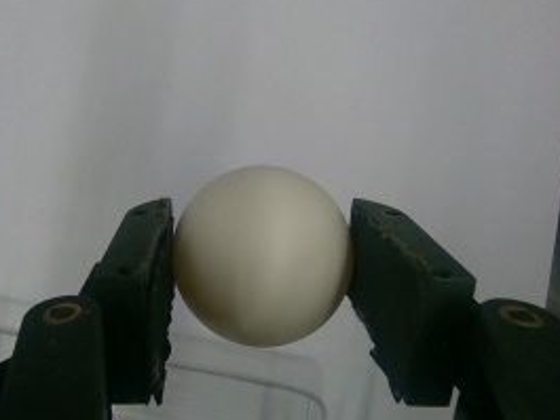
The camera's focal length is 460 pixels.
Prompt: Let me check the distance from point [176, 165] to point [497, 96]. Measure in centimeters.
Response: Looks like 21.2 cm.

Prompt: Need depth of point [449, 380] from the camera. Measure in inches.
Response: The depth is 2.7 in.

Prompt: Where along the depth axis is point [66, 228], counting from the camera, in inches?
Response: Roughly 12.5 in.

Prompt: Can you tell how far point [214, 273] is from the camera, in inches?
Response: Its depth is about 3.2 in.

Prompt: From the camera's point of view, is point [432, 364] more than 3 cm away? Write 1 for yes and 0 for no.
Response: 1

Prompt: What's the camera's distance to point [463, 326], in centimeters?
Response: Around 6.7 cm.

